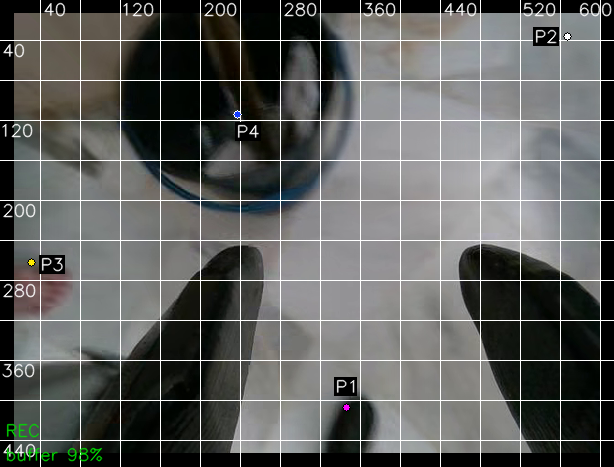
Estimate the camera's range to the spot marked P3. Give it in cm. about 82.3 centimeters
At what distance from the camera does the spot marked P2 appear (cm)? about 81.6 centimeters
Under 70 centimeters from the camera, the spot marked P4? yes
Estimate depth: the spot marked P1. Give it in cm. about 61.3 centimeters
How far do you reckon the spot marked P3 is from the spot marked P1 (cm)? about 73.5 centimeters
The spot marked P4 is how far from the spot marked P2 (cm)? about 77.4 centimeters
